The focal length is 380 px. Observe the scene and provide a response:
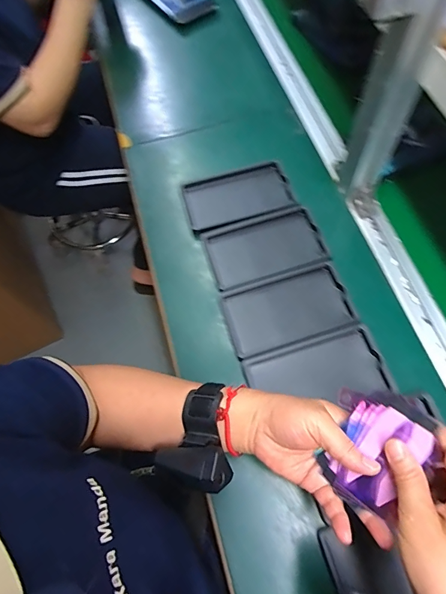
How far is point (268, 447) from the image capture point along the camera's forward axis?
335 millimetres

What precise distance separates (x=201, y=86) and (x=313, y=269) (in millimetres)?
422

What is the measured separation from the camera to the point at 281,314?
476 millimetres

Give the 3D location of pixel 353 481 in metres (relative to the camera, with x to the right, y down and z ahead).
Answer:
(0.109, 0.153, 0.314)

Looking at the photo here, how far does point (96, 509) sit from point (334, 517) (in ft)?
0.621

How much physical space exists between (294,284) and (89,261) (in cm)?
98.3

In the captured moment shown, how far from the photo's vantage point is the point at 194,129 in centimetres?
62.8

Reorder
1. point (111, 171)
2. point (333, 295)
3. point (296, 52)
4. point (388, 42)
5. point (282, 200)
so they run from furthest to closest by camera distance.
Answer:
point (111, 171), point (296, 52), point (282, 200), point (333, 295), point (388, 42)

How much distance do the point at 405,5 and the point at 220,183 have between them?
0.307 meters

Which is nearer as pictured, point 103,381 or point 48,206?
point 103,381

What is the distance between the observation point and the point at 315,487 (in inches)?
13.04

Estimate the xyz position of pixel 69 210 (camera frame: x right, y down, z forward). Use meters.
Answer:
(-0.397, -0.224, 0.980)

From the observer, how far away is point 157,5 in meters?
0.751

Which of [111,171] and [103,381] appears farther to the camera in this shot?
[111,171]

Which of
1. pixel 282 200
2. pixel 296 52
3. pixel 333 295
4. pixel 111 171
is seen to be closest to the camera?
pixel 333 295

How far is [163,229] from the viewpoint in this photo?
0.543m

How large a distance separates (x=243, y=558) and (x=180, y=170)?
50.9 centimetres

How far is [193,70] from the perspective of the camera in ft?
2.315

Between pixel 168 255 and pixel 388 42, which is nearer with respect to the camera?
pixel 388 42

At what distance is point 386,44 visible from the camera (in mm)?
374

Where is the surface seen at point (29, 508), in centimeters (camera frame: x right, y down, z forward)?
(-10.6, 11.5, 20.6)

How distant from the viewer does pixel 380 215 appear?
1.779ft

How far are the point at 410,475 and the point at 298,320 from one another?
0.224 metres
